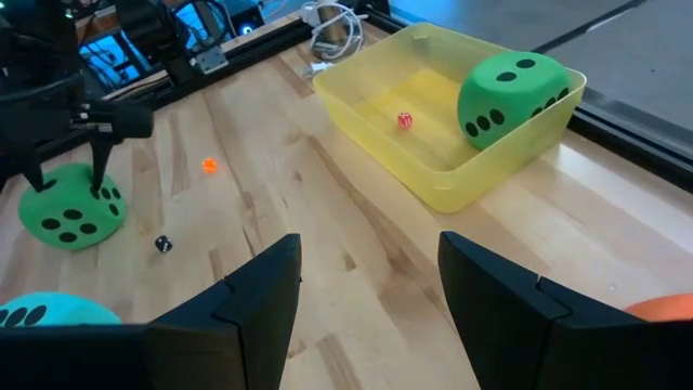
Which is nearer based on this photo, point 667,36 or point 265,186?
point 265,186

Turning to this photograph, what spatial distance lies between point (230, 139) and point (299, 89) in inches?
5.57

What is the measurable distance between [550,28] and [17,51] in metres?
2.551

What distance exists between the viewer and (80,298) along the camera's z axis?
296mm

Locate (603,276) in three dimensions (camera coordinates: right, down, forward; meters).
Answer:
(0.198, 0.064, 0.268)

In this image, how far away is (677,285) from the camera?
0.251 meters

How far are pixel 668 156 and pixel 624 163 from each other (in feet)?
0.106

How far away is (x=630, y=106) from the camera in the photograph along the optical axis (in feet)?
5.053

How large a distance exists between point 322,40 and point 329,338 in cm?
52.7

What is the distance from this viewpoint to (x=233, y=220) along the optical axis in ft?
1.347

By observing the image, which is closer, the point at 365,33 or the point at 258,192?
the point at 258,192

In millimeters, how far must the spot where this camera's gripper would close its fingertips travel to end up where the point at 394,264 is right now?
219

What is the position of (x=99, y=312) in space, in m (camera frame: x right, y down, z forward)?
(-0.212, 0.102, 0.301)

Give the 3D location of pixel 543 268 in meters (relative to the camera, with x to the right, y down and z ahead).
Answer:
(0.160, 0.060, 0.284)

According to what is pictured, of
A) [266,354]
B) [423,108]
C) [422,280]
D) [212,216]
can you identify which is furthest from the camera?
[423,108]

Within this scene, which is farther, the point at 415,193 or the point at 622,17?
the point at 622,17

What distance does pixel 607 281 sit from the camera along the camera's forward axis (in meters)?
0.265

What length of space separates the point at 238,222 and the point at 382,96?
0.869ft

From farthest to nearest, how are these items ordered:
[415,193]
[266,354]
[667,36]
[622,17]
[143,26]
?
[622,17] → [667,36] → [143,26] → [415,193] → [266,354]

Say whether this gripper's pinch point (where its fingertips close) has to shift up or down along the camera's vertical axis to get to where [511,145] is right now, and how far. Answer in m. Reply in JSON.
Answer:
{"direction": "up", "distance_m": 0.061}

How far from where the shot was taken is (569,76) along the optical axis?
1.087 feet

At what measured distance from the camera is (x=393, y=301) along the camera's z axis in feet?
0.975

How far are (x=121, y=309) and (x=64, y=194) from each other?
14.9 cm

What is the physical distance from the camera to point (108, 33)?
4.580 ft

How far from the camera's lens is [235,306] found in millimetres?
64

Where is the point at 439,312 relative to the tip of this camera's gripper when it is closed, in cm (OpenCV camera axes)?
(6.4, 7.6, 17.2)

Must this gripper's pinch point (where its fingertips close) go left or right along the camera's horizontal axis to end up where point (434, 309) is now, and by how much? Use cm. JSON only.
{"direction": "right", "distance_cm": 6.1}
